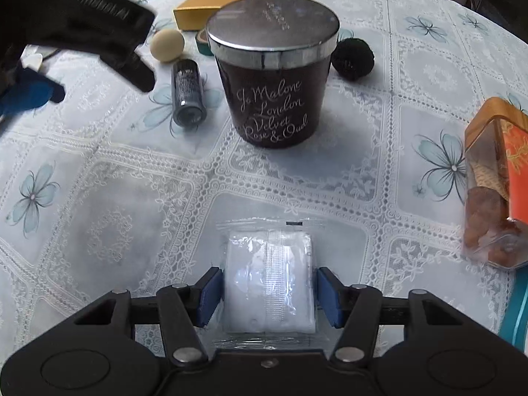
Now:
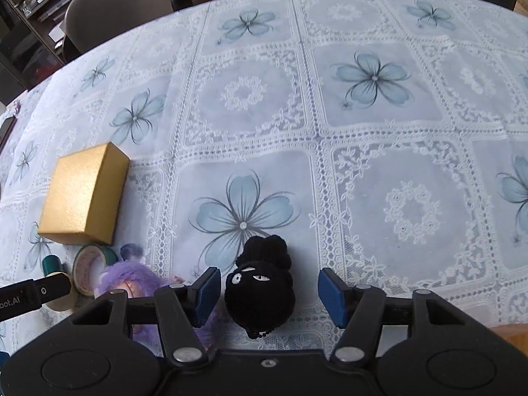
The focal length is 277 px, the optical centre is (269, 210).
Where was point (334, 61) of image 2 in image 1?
[405, 14]
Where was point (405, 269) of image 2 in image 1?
[434, 94]
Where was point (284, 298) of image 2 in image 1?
[370, 56]
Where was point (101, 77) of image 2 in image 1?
out of view
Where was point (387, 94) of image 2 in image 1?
[433, 36]
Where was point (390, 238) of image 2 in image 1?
[426, 79]
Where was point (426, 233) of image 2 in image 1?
[448, 87]
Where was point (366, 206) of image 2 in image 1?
[414, 63]
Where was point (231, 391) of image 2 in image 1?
on the gripper
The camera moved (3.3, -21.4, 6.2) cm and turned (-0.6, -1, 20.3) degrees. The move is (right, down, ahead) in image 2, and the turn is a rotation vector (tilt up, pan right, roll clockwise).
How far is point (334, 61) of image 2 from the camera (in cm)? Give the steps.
In image 1: (405, 14)
Lens distortion: too large to triangulate
Depth by eye ≈ 23.8 cm
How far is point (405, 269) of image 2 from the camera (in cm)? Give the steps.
In image 1: (434, 94)
Lens distortion: too large to triangulate
Depth by eye ≈ 16.4 cm
